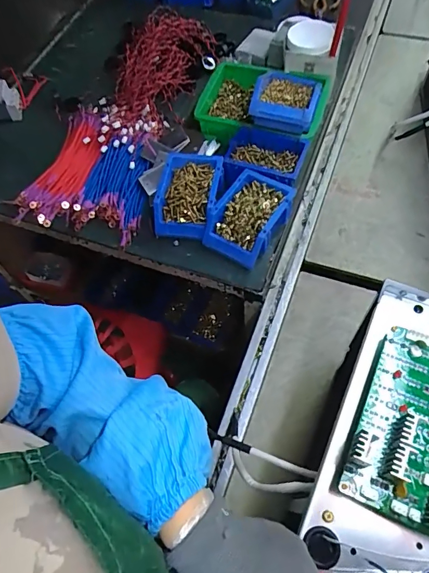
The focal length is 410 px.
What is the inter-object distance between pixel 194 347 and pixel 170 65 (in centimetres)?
64.5

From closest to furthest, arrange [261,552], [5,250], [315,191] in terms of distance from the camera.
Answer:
[261,552], [315,191], [5,250]

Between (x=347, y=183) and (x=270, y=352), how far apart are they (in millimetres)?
380

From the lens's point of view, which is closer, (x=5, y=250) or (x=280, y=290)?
(x=280, y=290)

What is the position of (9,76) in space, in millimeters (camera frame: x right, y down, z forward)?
(-466, -475, 944)

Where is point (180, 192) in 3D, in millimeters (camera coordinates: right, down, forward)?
(-60, -166, 730)

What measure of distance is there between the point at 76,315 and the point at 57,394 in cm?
6.8

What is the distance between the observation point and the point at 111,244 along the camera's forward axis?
2.500 ft

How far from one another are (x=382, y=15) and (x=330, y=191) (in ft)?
1.88

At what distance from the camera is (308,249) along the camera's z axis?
2.444 feet

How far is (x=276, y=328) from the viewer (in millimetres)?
684

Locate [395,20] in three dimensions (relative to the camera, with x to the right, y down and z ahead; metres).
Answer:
(0.444, -0.650, 1.009)

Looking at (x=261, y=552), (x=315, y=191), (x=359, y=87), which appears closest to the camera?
(x=261, y=552)

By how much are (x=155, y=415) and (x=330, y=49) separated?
764 millimetres

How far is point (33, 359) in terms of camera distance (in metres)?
0.29

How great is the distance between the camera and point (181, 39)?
878mm

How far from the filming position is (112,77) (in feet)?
3.10

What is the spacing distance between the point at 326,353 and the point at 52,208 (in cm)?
57.4

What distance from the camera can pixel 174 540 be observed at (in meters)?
0.27

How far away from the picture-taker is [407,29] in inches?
39.27

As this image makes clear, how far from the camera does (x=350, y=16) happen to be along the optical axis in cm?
101.8

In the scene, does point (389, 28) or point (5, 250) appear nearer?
point (389, 28)

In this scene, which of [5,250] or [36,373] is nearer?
[36,373]
